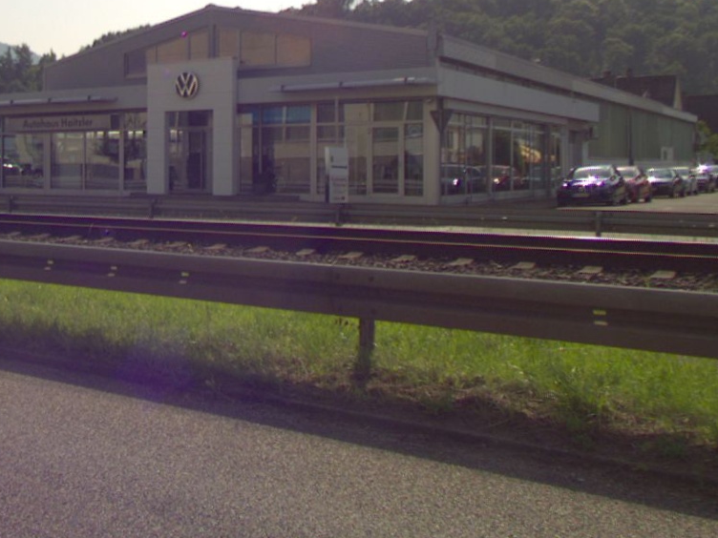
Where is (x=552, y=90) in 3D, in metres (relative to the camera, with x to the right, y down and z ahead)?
(7.84, -7.35, 42.32)

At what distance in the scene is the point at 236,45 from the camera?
32364 mm

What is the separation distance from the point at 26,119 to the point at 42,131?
38.1 inches

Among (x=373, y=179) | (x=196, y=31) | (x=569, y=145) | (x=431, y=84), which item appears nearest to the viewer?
(x=431, y=84)

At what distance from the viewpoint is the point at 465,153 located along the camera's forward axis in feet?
106

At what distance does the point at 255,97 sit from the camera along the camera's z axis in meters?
31.0

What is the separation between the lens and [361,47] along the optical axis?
30.5 m

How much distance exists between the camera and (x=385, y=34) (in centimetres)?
3010

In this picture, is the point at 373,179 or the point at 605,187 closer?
the point at 373,179

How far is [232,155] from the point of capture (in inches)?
1232

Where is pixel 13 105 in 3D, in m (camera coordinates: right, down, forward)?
(-12.91, -5.91, 34.13)

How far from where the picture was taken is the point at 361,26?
1194 inches

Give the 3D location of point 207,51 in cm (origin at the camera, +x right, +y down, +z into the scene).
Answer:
(-520, -738, 3284)

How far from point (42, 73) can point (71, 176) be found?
4261 mm

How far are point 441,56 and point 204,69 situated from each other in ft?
25.0

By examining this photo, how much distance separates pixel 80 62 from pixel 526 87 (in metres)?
17.2

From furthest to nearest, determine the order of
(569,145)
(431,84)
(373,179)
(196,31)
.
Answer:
(569,145), (196,31), (373,179), (431,84)

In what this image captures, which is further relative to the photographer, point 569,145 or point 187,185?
point 569,145

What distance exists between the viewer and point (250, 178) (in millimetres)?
31865

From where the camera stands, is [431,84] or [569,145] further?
[569,145]

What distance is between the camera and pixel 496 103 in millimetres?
33485

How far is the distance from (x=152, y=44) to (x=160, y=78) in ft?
7.82

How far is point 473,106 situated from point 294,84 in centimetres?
576
